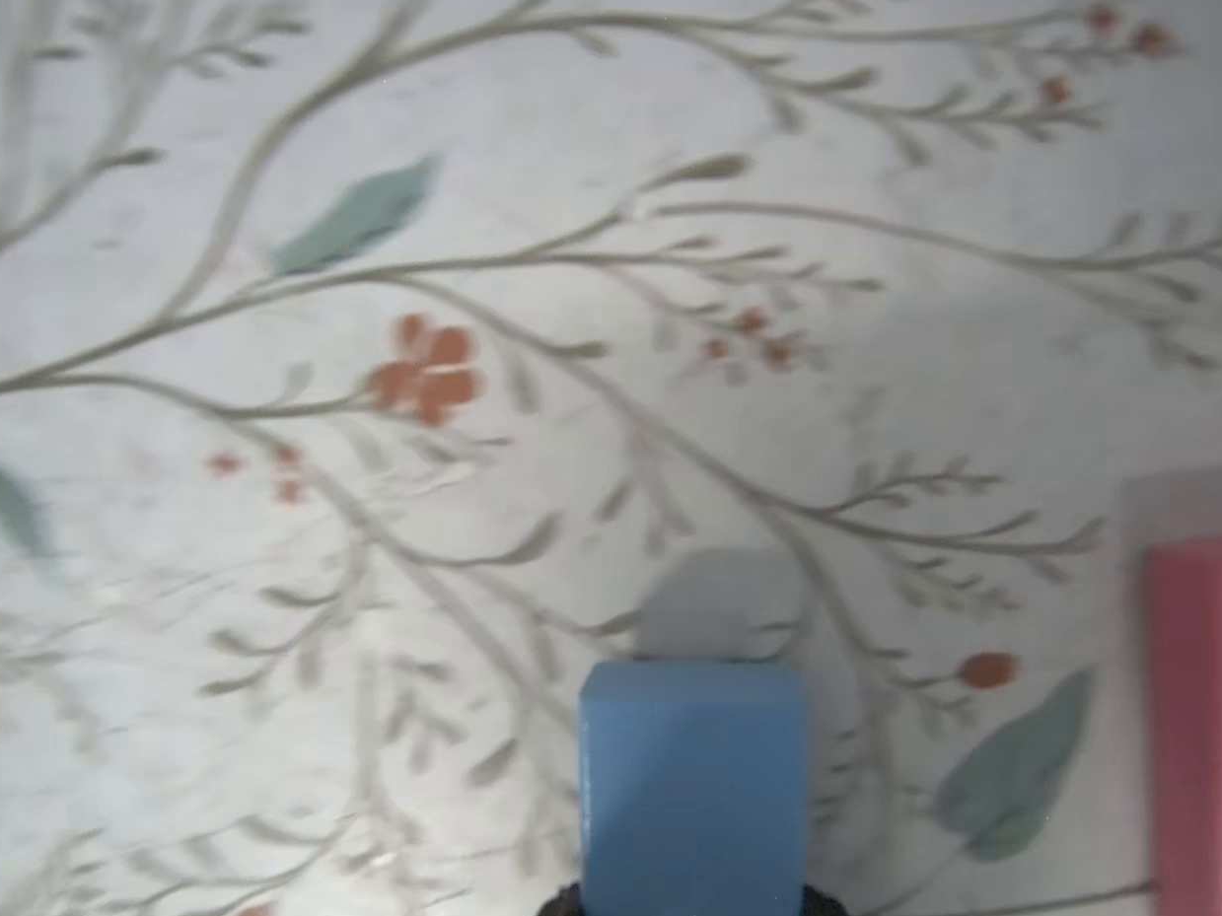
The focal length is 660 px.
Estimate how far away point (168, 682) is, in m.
0.108
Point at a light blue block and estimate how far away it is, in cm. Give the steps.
Position in the image: (691, 730)
Opposite edges: (583, 904), (800, 904)
Size in the image = 800 - 583 = 217 px
Real size: about 2.8 cm
Depth = focal length * real size / size in the image = 660 * 2.8 / 217 = 8.5 cm
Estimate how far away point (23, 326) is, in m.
0.101
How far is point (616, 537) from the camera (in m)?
0.102
